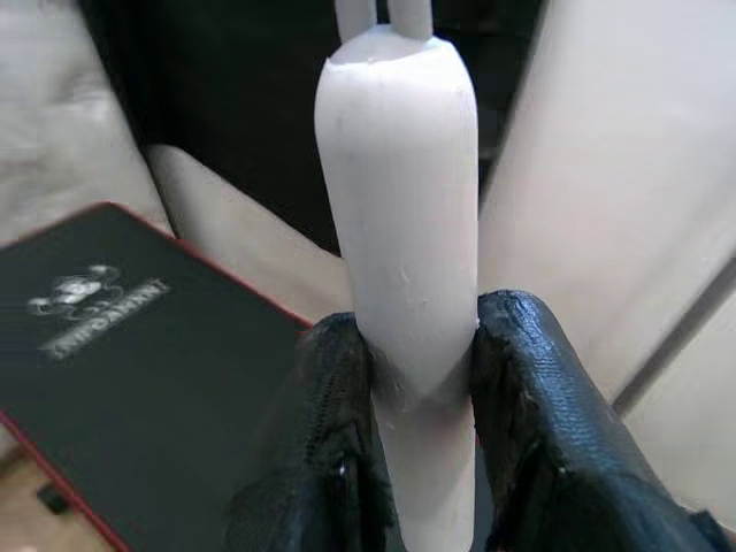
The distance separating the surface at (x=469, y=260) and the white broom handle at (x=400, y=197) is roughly 0.018m.
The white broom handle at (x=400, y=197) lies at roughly 0.066m from the camera.
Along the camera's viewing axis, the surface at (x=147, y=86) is 0.841m out.
